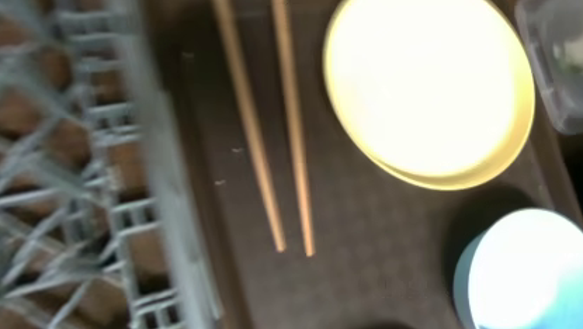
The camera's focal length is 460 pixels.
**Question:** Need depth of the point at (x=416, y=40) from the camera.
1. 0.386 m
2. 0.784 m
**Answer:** 1

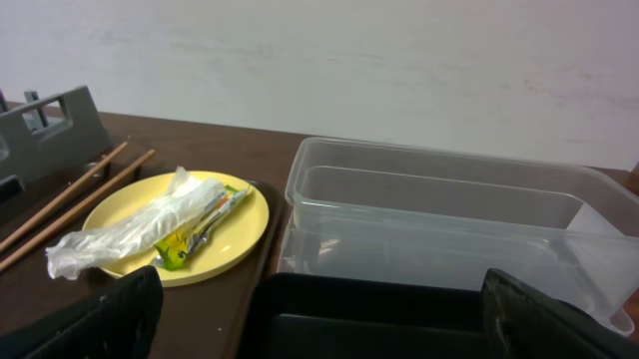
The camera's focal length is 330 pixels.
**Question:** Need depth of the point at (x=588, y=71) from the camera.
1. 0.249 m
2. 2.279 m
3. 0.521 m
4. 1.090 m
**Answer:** 3

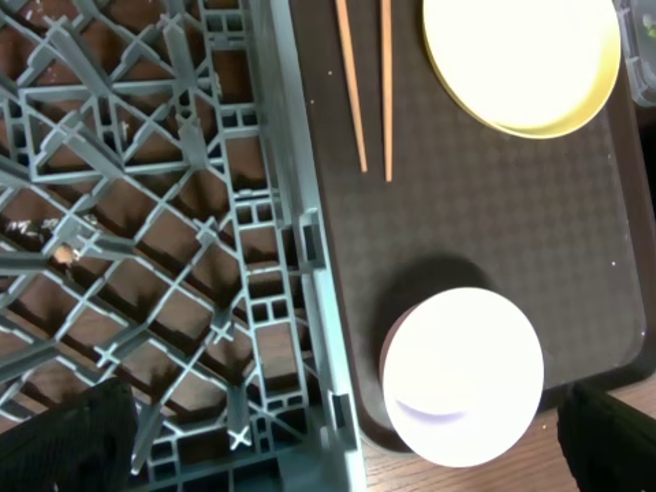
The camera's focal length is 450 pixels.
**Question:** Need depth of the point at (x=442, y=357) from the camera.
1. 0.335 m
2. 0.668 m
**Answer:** 1

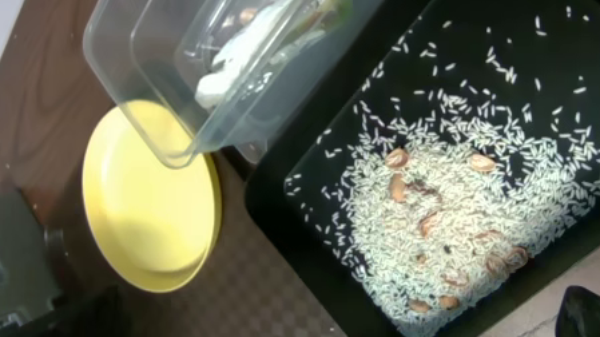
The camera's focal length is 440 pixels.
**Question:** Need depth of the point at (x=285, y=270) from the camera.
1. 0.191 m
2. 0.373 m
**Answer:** 2

